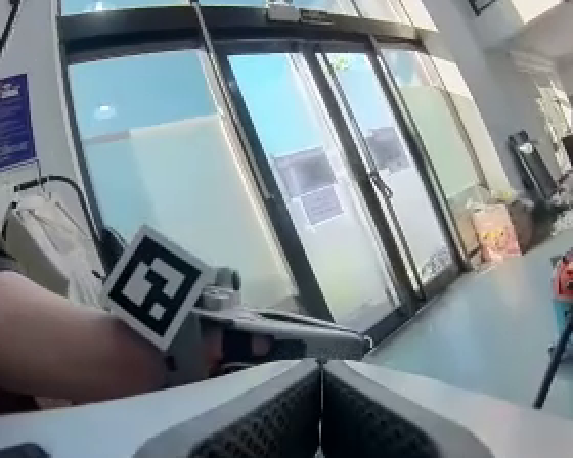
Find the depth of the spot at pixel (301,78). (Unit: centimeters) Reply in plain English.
From the lens, the spot at pixel (301,78) is about 232.4 centimeters away.
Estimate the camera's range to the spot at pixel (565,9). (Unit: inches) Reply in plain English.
In camera coordinates, the spot at pixel (565,9) has a depth of 98.7 inches.
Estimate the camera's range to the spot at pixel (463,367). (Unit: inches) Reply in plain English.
Looking through the camera, the spot at pixel (463,367) is about 56.0 inches away.
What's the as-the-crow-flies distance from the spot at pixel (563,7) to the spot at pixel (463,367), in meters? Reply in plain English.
A straight line from the spot at pixel (563,7) to the spot at pixel (463,367) would be 4.539 meters long.
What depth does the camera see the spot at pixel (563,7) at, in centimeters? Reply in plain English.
From the viewpoint of this photo, the spot at pixel (563,7) is 245.4 centimeters away.
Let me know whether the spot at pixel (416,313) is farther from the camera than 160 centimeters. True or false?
True.
